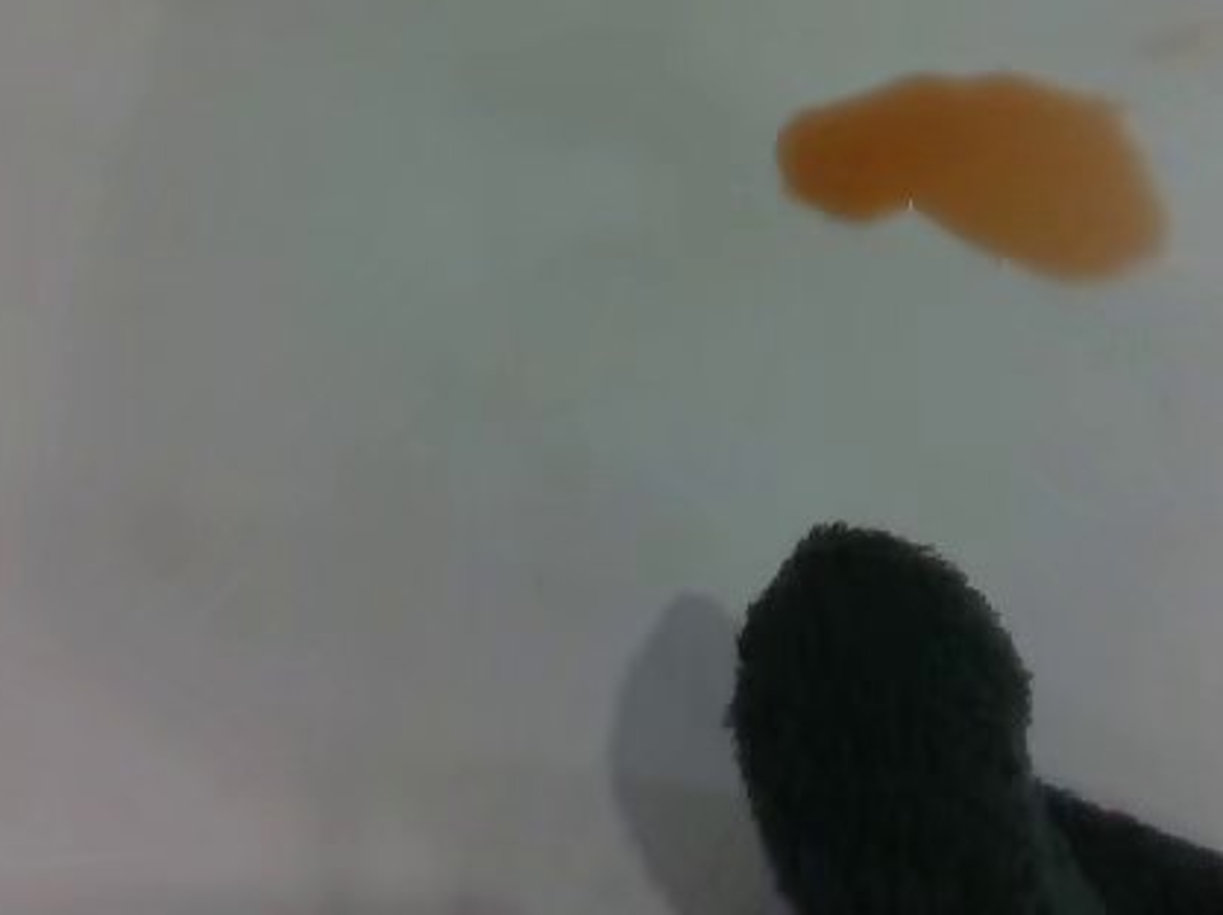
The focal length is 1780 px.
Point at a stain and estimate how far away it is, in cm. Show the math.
Position in the image: (1019, 165)
Endpoints: (802, 111), (1164, 212)
Apparent size = sqrt((1164 - 802)**2 + (212 - 111)**2) = 376 px
Actual size ~ 5.4 cm
Distance = focal length * actual size / apparent size = 1780 * 5.4 / 376 = 25.6 cm
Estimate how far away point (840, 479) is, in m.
0.233
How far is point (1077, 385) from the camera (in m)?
0.243
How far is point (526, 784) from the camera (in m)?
0.210
